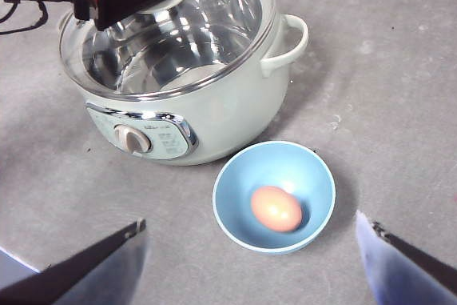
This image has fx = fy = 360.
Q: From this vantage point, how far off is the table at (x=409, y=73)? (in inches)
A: 18.8 inches
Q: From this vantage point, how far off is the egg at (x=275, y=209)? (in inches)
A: 14.3 inches
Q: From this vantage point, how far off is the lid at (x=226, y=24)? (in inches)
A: 18.8 inches
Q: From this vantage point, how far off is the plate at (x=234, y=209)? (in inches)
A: 14.9 inches
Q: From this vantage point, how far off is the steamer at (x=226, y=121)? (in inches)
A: 14.8 inches
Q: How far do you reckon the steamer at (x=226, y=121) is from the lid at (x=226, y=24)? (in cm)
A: 17.2 centimeters
